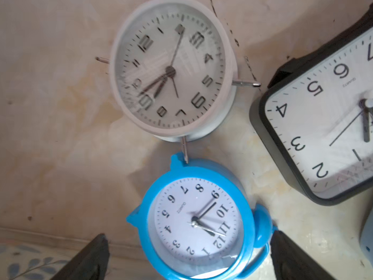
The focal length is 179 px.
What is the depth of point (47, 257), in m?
0.16
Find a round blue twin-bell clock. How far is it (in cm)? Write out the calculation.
Position in the image: (200, 230)
Opposite edges: (149, 188), (256, 268)
Size in pixels = √((256 - 149)² + (268 - 188)²) = 134 px
Physical size ≈ 13.1 cm
Distance = focal length · physical size / size in pixels = 179 · 13.1 / 134 = 17.5 cm
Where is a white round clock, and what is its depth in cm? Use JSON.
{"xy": [172, 66], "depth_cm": 15.4}
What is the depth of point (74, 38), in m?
0.22
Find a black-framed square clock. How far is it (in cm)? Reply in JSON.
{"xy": [356, 102], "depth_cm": 14.0}
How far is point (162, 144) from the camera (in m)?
0.20
